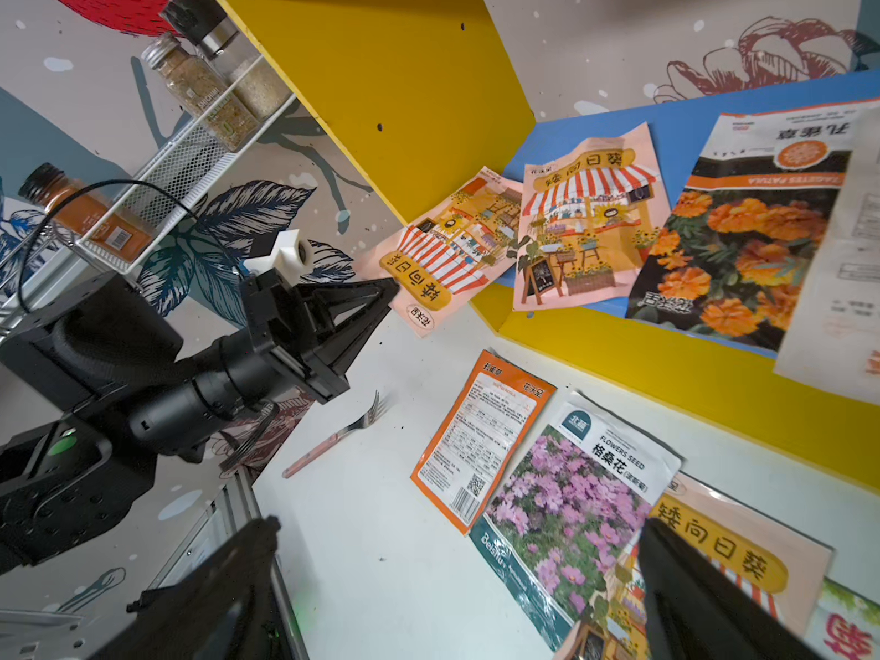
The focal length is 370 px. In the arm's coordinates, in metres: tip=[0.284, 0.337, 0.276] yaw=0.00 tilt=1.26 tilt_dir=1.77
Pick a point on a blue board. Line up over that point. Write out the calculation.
Blue board: pixel (680, 121)
Spot straight below the gripper: (645, 638)
Gap right in the image ≈ 0.149 m
Gap up in the image ≈ 0.292 m
Image right, in the arm's axes = (cos(yaw), sin(yaw)) = (cos(0.00), sin(0.00)) = (1.000, 0.000)
Image up, in the arm's axes = (-sin(yaw), cos(yaw)) = (0.000, 1.000)
Move = gap right × image right + gap up × image up = 0.149 × (1.000, 0.000) + 0.292 × (0.000, 1.000) = (0.149, 0.292) m
Target = tip + move = (0.284, 0.337) + (0.149, 0.292) = (0.433, 0.629) m
Distance to move = √(0.149² + 0.292²) = 0.328 m
Lined up already (within 0.02 m)? 0.328 ≥ 0.02, so no
